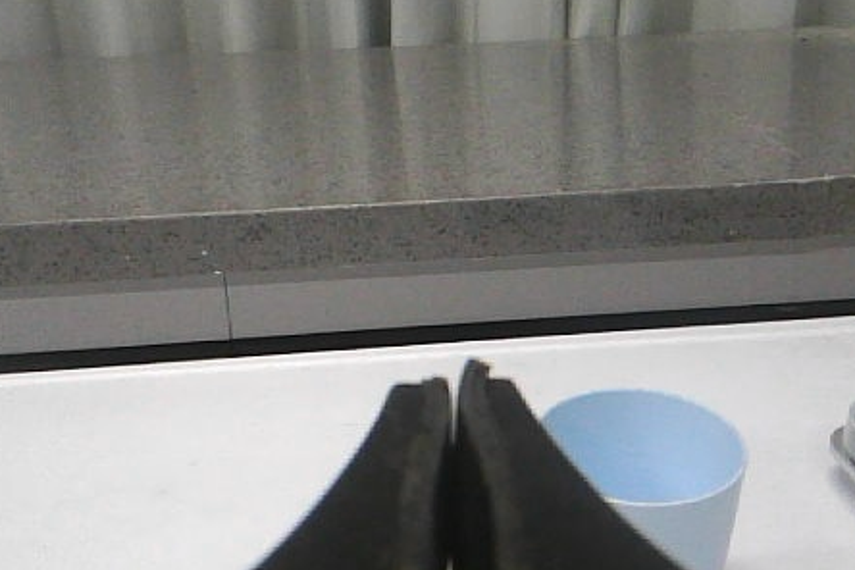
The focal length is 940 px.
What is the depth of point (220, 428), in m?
0.514
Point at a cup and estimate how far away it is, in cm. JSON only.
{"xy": [665, 459], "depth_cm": 37.6}
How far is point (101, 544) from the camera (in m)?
0.427
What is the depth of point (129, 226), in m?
0.560
